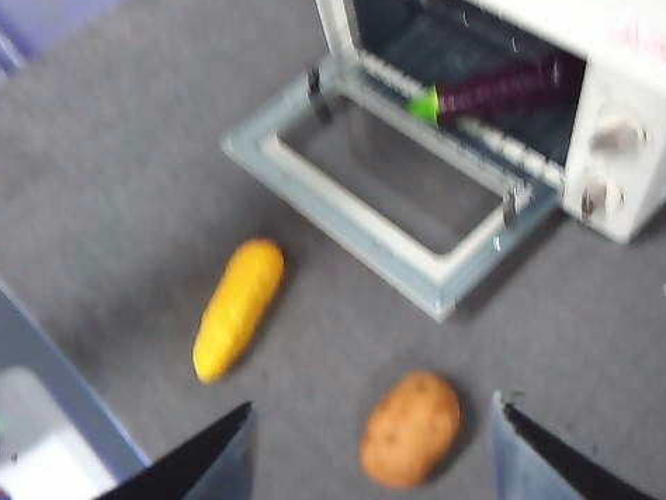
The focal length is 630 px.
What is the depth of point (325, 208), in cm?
57.2
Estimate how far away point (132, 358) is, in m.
0.579
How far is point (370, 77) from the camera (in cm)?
63.8
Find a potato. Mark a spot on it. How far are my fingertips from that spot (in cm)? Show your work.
Where the fingertips would meet: at (378, 417), depth ≈ 13.4 cm
Potato: at (413, 424), depth ≈ 46.3 cm
Ahead = object depth - fingertip depth = 46.3 - 13.4 = 32.9 cm
Right of the fingertips ≈ 2.5 cm
Down from the fingertips ≈ 6.9 cm
Total distance = √(ahead² + right² + down²) = √(32.9² + 2.5² + 6.9²) = 33.7 cm
